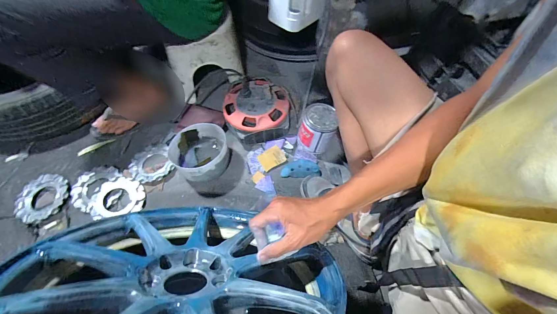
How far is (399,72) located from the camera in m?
0.47

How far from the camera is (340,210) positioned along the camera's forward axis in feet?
1.24

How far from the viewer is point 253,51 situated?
100.5 cm

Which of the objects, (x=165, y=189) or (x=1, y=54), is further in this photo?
(x=165, y=189)

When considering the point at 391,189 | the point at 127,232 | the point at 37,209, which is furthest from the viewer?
the point at 37,209

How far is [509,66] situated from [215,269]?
43.5 cm

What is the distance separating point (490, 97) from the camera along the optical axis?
264 millimetres

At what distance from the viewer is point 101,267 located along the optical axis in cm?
36.2

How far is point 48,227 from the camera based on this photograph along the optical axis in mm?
696

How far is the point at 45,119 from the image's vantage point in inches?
29.93

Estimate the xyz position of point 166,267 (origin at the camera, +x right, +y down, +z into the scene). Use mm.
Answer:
(-172, 170, 408)

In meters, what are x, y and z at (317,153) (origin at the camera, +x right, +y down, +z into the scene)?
(0.117, -0.011, 0.793)

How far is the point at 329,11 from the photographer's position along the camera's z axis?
0.62m

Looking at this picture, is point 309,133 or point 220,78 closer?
point 309,133

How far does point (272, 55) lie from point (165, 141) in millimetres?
513

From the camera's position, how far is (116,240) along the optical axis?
18.66 inches

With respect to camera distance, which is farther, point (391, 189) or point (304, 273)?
point (304, 273)

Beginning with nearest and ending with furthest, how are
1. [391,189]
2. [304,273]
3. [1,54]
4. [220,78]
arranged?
[391,189] → [304,273] → [1,54] → [220,78]

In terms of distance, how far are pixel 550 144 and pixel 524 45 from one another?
99 mm

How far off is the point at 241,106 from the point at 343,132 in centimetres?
35.9

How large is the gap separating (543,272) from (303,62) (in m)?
0.95

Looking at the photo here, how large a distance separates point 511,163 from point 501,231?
0.181ft

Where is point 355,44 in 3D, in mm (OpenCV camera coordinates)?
(137, -200, 471)
